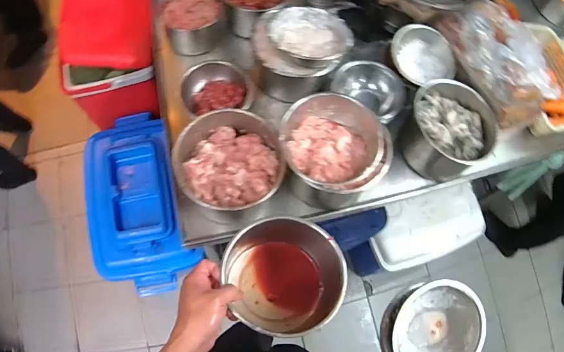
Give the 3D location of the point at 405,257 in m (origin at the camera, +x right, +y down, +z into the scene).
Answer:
(0.433, 0.287, 1.307)

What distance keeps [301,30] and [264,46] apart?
0.105 m

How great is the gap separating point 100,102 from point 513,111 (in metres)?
1.140

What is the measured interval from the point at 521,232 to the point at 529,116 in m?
1.318

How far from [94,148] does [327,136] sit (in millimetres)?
751

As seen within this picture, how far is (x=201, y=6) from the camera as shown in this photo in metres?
0.870

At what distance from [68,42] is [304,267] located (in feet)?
2.694

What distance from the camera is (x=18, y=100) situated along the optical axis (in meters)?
1.701

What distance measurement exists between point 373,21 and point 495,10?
12.91 inches

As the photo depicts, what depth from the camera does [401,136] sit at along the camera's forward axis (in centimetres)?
85.4

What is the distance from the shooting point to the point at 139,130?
3.613ft

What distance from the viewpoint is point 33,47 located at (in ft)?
5.959

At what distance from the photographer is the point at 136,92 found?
1073 millimetres

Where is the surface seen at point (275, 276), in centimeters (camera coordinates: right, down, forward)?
(-0.9, 16.6, 63.7)

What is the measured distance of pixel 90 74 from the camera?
3.404 feet

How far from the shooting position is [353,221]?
3.513ft

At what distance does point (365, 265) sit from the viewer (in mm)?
1655

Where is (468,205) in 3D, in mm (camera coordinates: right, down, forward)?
(718, 119, 1392)
